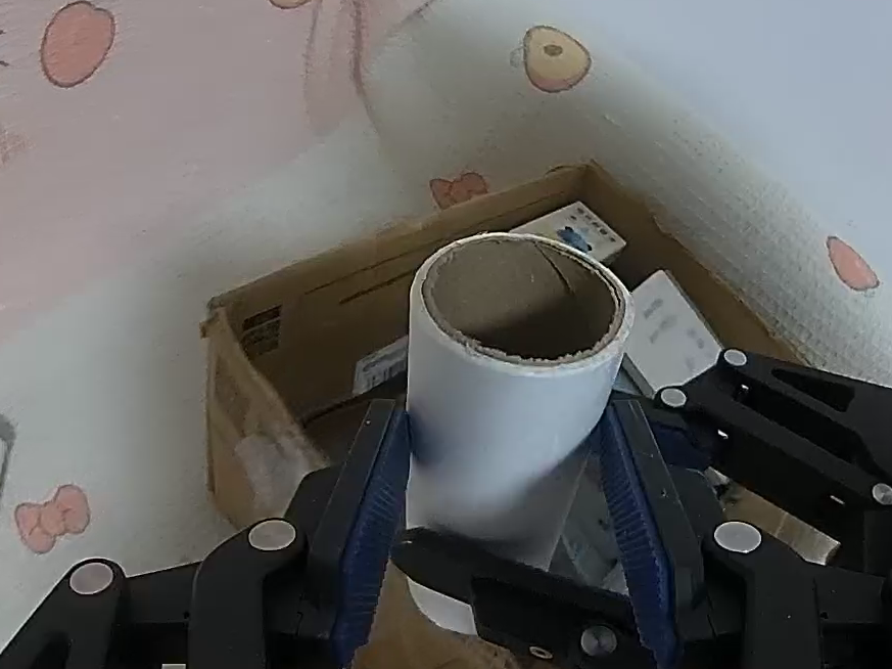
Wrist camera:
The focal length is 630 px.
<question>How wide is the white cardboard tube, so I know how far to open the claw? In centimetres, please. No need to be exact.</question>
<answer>4 cm or so.</answer>
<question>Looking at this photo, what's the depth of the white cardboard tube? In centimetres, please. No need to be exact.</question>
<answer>11 cm or so.</answer>
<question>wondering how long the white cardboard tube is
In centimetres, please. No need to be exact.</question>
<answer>Looks like 6 cm.</answer>
